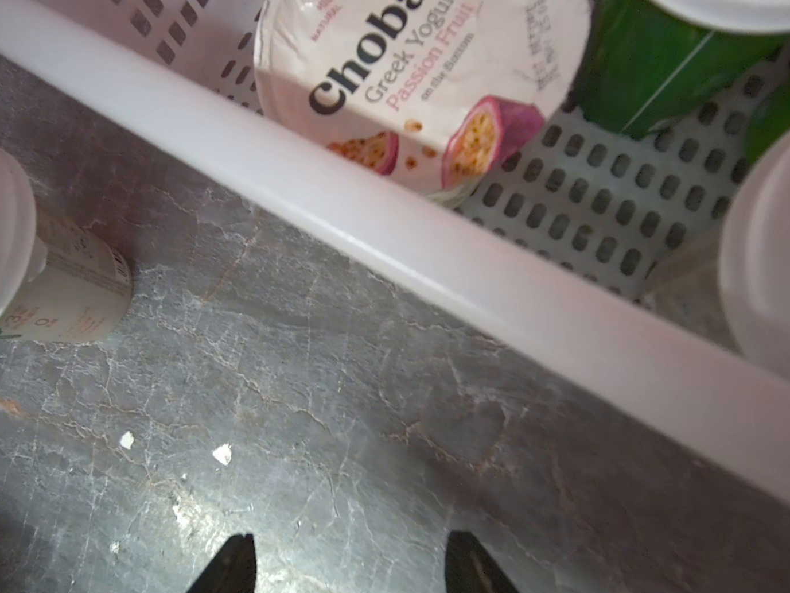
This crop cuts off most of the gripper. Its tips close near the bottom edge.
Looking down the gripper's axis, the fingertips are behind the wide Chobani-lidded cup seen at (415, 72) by 0.073 m.
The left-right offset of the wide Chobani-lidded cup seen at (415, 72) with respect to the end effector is 0.020 m right.
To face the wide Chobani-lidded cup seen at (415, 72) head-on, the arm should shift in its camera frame up.
